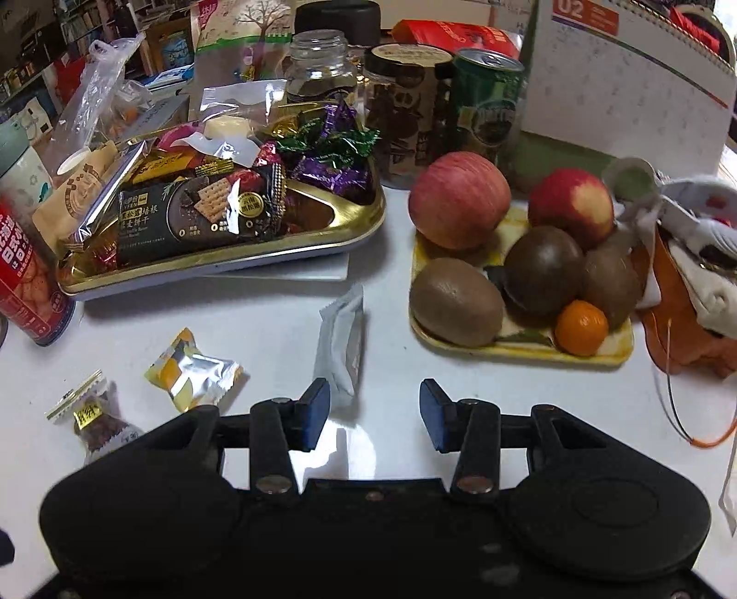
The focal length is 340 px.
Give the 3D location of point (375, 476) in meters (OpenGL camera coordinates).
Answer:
(-0.001, -0.103, -0.185)

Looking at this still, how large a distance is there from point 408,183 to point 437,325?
0.16 m

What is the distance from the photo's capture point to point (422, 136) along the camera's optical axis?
0.891 feet

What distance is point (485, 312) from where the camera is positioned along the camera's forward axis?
0.654ft

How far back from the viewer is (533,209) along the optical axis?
0.25 metres

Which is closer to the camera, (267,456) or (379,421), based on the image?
(267,456)

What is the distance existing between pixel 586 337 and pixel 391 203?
0.668ft

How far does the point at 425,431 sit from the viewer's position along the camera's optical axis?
20.0cm

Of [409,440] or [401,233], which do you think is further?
[401,233]

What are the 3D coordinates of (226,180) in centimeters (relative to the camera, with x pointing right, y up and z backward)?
(-10.2, 8.2, -20.9)

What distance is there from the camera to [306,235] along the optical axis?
0.710 ft

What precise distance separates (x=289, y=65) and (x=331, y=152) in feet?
0.63

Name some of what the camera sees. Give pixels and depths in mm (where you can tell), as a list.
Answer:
- white sachet (341, 343)
- gold tray (323, 233): 217 mm

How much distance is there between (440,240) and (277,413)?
18.7 cm

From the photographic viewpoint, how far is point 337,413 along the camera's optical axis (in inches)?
8.14

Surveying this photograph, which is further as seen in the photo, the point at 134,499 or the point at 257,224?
the point at 257,224

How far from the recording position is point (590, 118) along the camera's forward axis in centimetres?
23.0

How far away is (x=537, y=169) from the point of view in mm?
280
